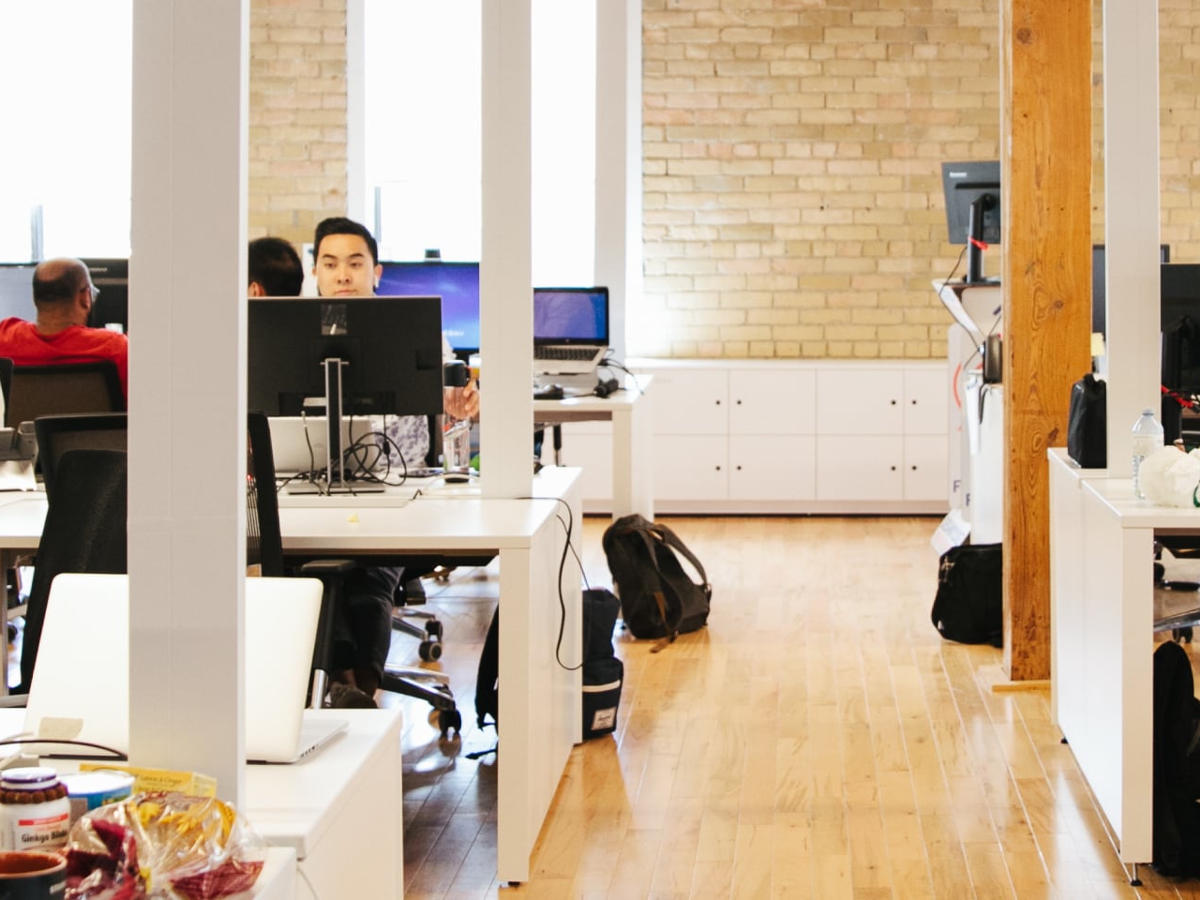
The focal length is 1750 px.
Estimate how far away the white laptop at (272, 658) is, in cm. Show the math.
Endpoints: (26, 717), (341, 723)
Real size ≈ 35.5 cm
Size in pixels = √((341 − 26)² + (723 − 717)²) = 315 px
Depth = focal length × real size / size in pixels = 1750 × 35.5 / 315 = 197.2 cm
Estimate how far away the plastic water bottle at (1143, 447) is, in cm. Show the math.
Endpoints: (1145, 408), (1143, 498)
Real size ≈ 19.7 cm
Size in pixels = √((1145 − 1143)² + (498 − 408)²) = 90 px
Depth = focal length × real size / size in pixels = 1750 × 19.7 / 90 = 383.1 cm
